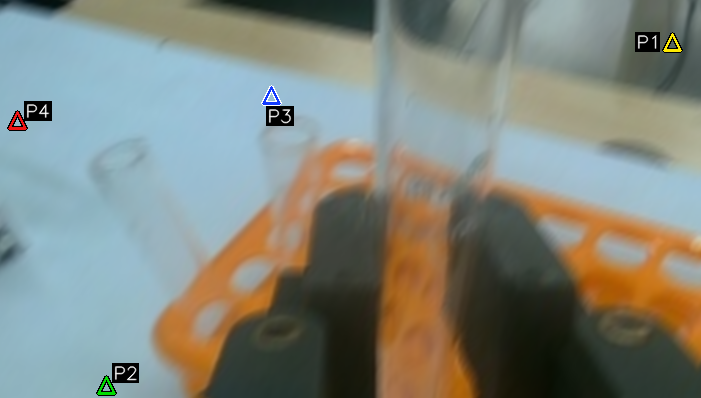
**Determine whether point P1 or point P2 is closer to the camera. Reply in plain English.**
Point P2 is closest.

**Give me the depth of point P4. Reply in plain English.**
Its depth is about 41.5 cm.

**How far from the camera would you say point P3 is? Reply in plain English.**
It's 40.8 cm away.

